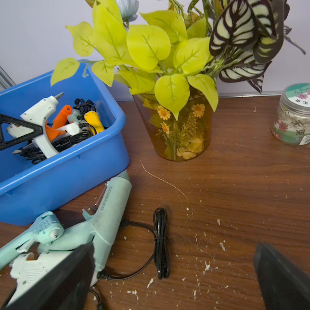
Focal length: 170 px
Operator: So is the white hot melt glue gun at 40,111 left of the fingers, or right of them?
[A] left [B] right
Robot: A
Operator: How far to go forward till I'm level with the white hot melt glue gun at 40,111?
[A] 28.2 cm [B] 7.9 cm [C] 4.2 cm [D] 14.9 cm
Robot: A
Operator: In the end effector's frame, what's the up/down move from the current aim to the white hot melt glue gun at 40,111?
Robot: 0.8 cm up.
